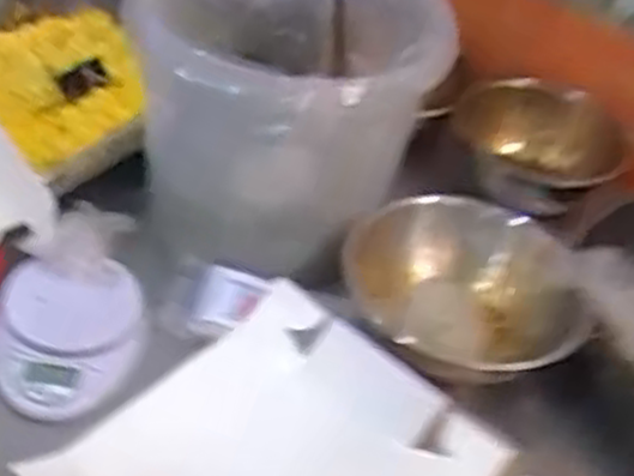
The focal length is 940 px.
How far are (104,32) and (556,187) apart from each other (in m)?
0.481

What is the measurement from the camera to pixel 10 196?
2.361 ft

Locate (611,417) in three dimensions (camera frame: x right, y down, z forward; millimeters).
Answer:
(228, 139, 759)

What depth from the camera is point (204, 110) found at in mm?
703

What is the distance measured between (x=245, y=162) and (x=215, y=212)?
86 millimetres

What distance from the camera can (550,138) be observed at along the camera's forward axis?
1023 millimetres

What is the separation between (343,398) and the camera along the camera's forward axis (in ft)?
2.373

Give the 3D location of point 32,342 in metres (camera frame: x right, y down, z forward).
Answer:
(-0.219, 0.081, 0.712)

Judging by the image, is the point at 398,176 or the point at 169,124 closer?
the point at 169,124

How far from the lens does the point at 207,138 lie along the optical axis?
0.729 meters

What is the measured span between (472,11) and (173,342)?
0.528 metres

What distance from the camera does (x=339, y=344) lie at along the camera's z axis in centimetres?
74.1

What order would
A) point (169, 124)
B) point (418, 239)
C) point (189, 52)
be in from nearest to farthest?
1. point (189, 52)
2. point (169, 124)
3. point (418, 239)

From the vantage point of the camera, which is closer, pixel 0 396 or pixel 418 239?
pixel 0 396

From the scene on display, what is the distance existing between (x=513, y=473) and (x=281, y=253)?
26.5cm

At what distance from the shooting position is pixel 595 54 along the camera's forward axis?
1.021 meters

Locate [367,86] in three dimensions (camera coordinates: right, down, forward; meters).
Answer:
(0.036, -0.108, 0.673)

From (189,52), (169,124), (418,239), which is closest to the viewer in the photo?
(189,52)

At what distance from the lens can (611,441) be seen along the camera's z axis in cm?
75.7

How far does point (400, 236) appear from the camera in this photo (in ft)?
2.756

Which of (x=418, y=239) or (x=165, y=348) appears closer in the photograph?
(x=165, y=348)

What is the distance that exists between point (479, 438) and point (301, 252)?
227 mm

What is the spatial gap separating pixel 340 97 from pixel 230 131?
3.46 inches
